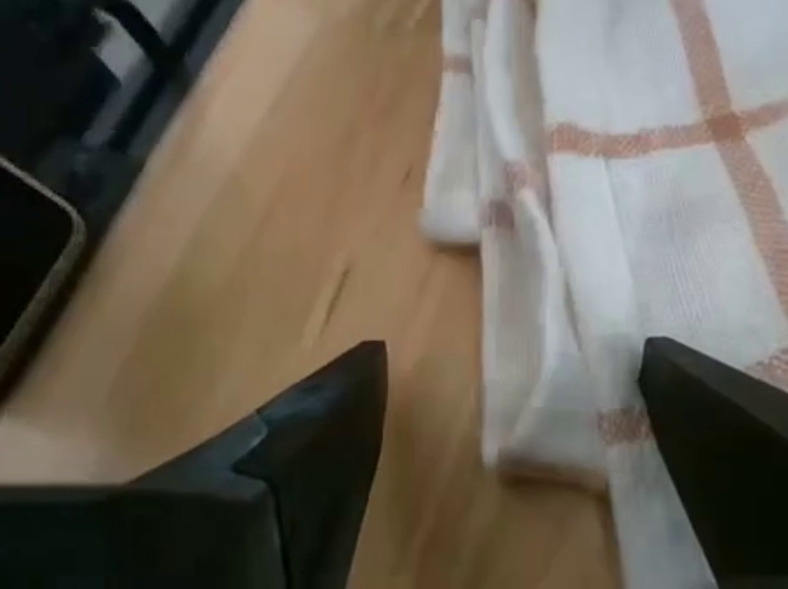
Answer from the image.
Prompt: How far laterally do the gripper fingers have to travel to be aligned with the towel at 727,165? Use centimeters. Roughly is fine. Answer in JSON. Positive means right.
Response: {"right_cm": 5}

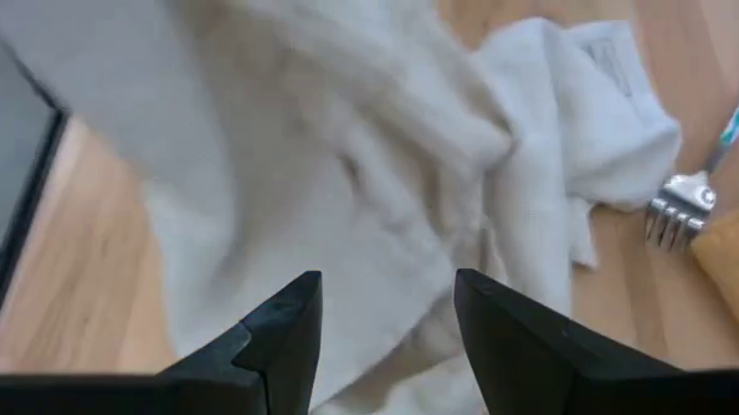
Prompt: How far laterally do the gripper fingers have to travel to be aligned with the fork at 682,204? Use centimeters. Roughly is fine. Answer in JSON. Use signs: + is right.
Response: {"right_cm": 19}

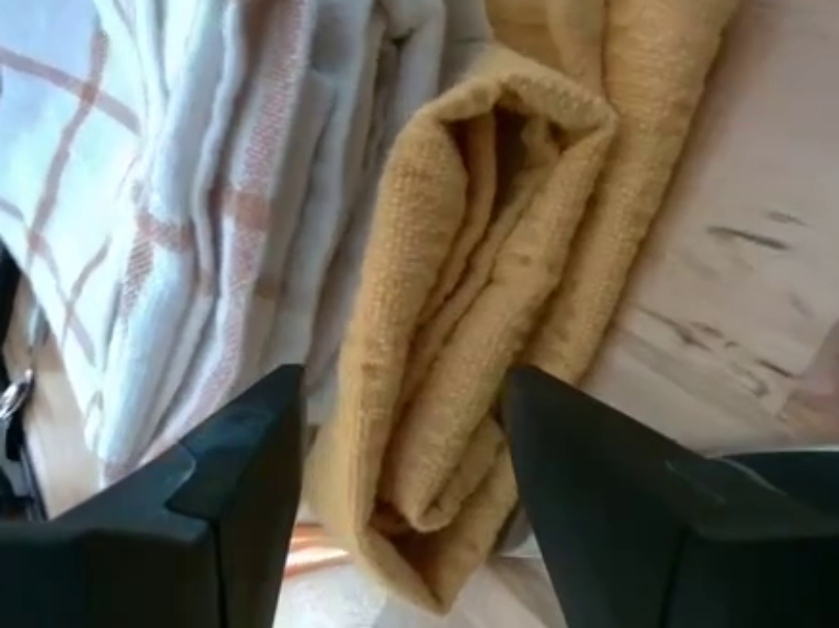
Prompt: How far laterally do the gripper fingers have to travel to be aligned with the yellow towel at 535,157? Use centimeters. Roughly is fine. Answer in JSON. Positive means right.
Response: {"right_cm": 3}

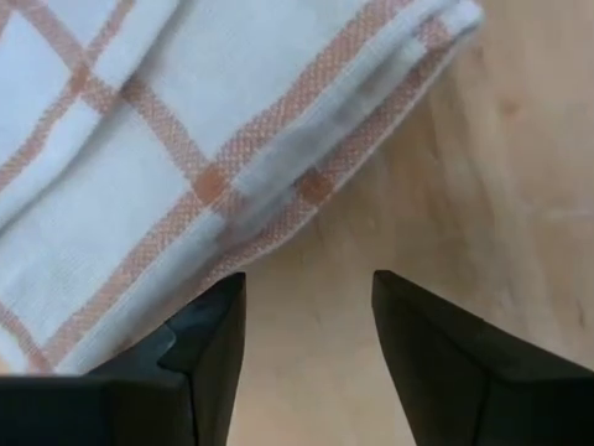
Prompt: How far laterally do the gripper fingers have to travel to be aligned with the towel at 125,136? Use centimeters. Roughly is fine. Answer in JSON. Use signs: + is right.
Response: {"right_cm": -5}

